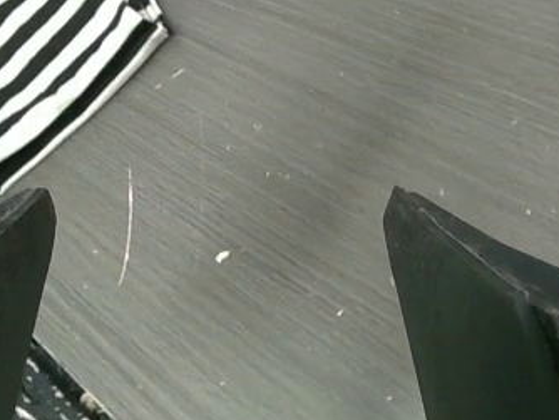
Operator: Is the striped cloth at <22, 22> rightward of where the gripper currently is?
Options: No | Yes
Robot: No
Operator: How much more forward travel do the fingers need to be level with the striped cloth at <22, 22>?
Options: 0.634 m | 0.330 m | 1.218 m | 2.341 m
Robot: 0.330 m
